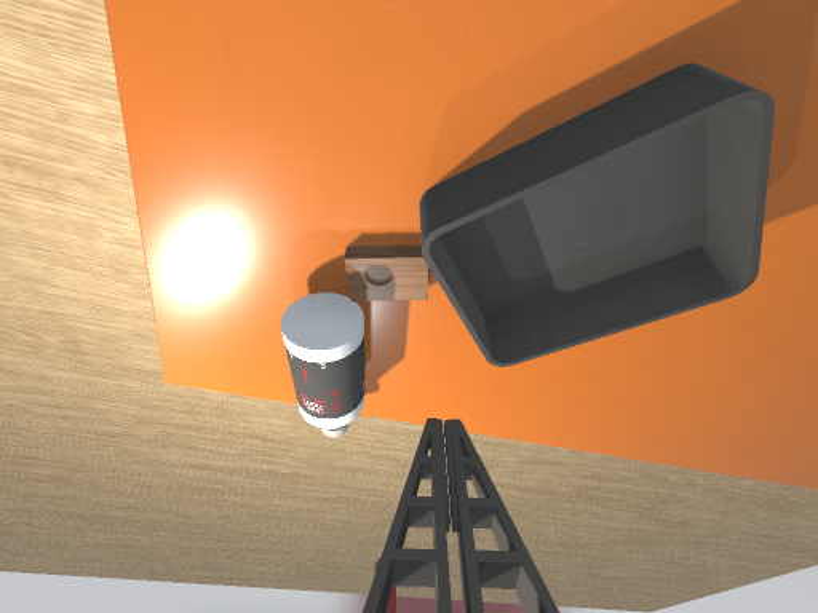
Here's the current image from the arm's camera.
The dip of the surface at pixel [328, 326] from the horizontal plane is 90 deg.
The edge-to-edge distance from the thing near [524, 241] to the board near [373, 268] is 7 mm.
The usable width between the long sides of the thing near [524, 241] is 139 mm.
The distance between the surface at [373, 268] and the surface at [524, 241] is 120 mm.
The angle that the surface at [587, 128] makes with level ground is 90 deg.
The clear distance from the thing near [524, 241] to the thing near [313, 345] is 77 mm.
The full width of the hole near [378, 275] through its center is 22 mm.
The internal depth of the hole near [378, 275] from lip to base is 4 mm.
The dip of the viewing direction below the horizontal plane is 47 deg.
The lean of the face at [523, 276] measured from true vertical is 90 deg.
